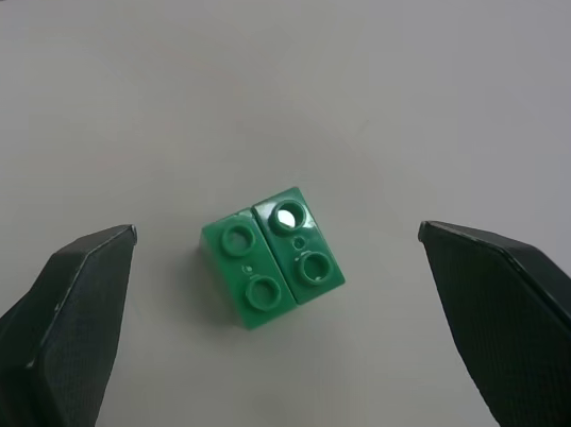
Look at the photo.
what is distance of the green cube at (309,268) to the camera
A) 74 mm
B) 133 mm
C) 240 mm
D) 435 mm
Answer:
B)
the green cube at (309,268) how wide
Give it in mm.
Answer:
17 mm
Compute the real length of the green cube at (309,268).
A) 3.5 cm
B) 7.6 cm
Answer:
A)
